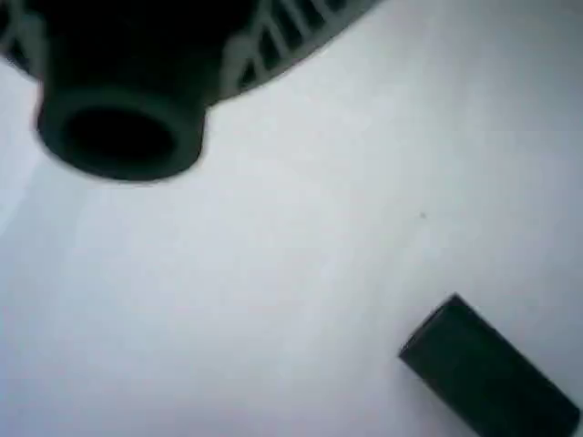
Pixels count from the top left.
Pixel (x=444, y=414) is at a depth of 23.5 centimetres.
The camera is separated from pixel (x=544, y=360) by 24.1 centimetres.
Pixel (x=544, y=360) and pixel (x=444, y=414) sit about 6.7 centimetres from each other.
